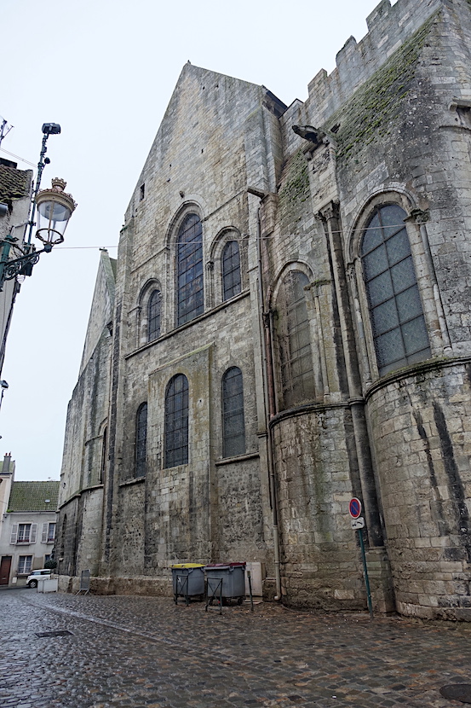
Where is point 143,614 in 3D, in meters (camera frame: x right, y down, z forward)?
(-1.80, 5.09, 9.91)

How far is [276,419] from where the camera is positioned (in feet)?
35.6

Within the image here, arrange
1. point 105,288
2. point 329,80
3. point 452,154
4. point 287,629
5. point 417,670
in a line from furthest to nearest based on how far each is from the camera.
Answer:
point 105,288
point 329,80
point 452,154
point 287,629
point 417,670

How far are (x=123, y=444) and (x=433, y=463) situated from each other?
12.0m

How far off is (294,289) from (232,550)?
255 inches

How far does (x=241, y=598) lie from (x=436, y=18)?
12.8 metres

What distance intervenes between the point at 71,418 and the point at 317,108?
815 inches

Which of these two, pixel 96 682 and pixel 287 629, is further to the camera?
pixel 287 629

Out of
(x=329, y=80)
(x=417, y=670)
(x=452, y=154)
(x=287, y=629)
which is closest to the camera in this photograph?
(x=417, y=670)

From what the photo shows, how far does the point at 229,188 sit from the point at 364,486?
34.7 feet

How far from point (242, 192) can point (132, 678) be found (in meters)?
13.3

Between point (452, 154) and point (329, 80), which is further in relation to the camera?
point (329, 80)

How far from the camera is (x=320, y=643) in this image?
6.22 meters

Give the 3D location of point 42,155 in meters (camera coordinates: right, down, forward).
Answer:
(-3.32, -3.40, 8.69)

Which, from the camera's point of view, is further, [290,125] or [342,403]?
[290,125]

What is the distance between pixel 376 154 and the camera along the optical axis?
33.7 ft

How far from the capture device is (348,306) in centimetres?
1047

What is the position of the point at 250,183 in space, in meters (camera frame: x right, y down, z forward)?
(0.45, -4.96, 14.77)

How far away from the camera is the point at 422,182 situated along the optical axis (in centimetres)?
898

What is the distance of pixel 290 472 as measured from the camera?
10164 mm

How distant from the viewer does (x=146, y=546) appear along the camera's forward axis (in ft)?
47.8

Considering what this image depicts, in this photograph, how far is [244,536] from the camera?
12078 mm

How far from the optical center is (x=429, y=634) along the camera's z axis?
648 cm
